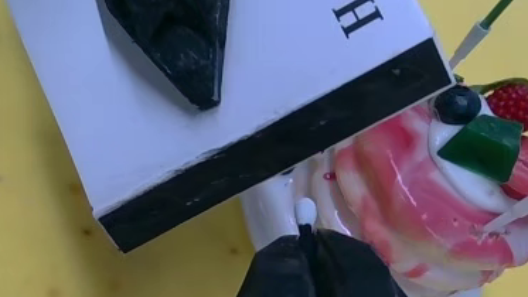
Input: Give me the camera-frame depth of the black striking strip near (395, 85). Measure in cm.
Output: Estimated at 11.4 cm.
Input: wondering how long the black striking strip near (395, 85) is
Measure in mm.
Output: That's around 82 mm.
